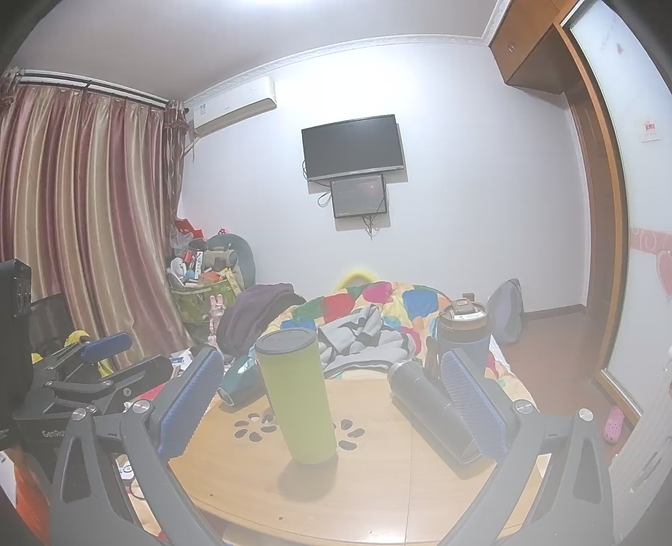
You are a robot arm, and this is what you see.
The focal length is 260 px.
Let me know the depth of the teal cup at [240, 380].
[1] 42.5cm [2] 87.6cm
[1]
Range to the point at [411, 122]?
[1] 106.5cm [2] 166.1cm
[2]
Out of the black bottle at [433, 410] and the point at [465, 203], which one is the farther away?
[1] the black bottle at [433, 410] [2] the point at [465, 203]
[2]
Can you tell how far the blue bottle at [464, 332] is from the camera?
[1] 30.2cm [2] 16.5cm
[1]
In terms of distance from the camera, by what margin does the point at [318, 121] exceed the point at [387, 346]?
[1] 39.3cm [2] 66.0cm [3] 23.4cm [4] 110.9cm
[4]
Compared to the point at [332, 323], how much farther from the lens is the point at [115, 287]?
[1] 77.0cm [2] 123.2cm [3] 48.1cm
[3]
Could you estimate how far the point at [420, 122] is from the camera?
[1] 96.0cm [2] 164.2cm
[2]
